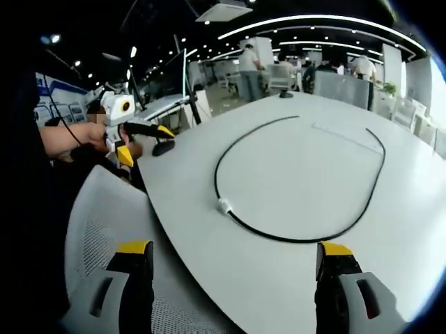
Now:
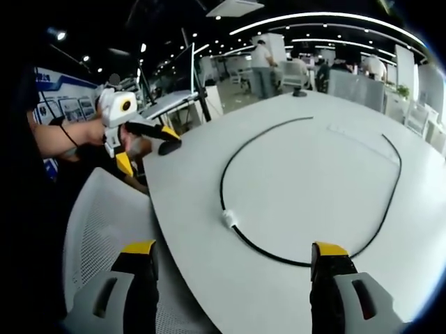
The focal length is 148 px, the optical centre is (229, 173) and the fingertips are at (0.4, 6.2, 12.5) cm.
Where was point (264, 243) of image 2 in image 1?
[258, 225]
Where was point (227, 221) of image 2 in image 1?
[223, 207]
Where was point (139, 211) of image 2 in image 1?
[137, 207]
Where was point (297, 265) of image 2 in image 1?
[288, 242]
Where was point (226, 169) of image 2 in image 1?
[219, 164]
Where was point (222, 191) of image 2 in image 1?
[216, 182]
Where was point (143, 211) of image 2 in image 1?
[141, 207]
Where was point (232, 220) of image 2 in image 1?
[227, 206]
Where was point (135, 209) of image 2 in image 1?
[133, 205]
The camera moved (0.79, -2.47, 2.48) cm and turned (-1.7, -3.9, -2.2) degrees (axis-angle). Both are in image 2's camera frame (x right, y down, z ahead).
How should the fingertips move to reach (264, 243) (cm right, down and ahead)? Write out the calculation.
In image 1: (258, 225)
Lens distortion: too large to triangulate
Depth by eye ≈ 20.6 cm
Right of the camera ≈ 5.4 cm
Down from the camera ≈ 10.9 cm
Offset = (right, down, depth) − fingertips = (5.4, 10.9, 20.6) − (0.4, 6.2, 12.5) = (5.0, 4.7, 8.1) cm
Between the fingers? no
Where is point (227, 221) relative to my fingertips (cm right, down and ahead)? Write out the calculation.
In image 1: (223, 207)
Lens distortion: small
Corrected for the turn = (223, 207) rotated by (1.7, 3.9, 2.2) degrees = (232, 202)
Disparity in y = 202 − 221 = -19 px
Pixels from centre = 202 − 173 = 29 px
Depth = (focal length × move down − pixels from centre × move ahead) / disparity = (148 × (-2.47) − 29 × 2.48) / (-19) = (-365.56 − 71.92) / (-19) = -437.48 / (-19) = 23.0 cm
Right of the camera ≈ -0.3 cm
Down from the camera ≈ 7.8 cm
Offset = (right, down, depth) − fingertips = (-0.3, 7.8, 23.0) − (0.4, 6.2, 12.5) = (-0.7, 1.6, 10.5) cm
Between the fingers? no
